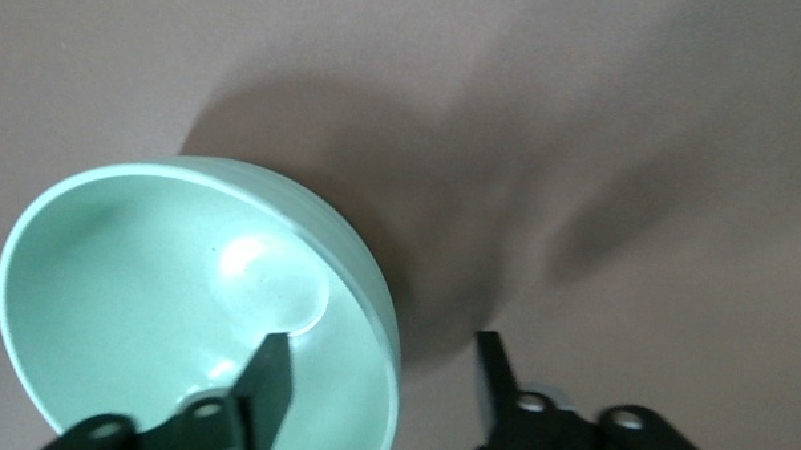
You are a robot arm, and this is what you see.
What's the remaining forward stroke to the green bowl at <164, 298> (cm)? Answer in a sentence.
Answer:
The green bowl at <164, 298> lies ahead of the gripper tips, along the gripper axis, by 2.8 centimeters.
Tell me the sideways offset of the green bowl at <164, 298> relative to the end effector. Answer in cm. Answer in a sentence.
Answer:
To be in line with the green bowl at <164, 298>, the fingertips should slide 8.3 centimeters left.
